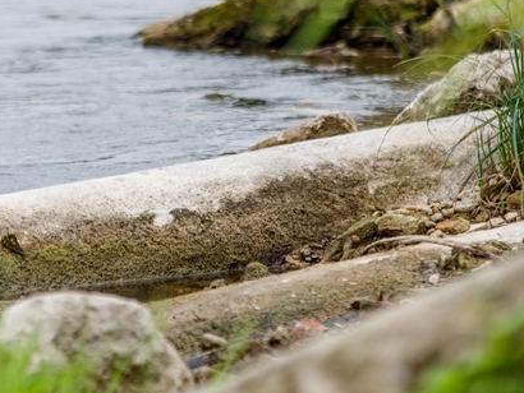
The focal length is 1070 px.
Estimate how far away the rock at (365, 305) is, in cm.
389.0
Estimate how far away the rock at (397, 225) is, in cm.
500.8
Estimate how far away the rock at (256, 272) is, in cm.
486.7
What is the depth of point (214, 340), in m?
3.723
